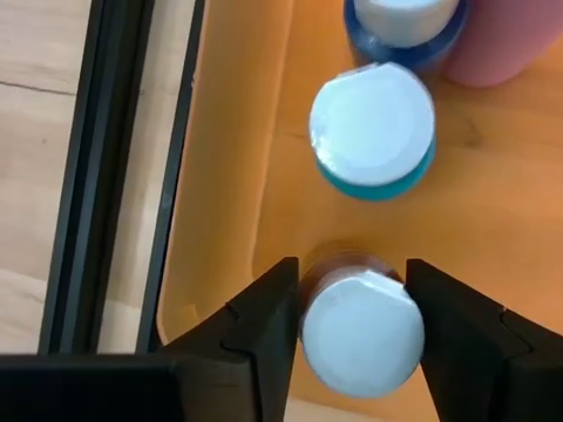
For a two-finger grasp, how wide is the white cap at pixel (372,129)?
2.6 cm

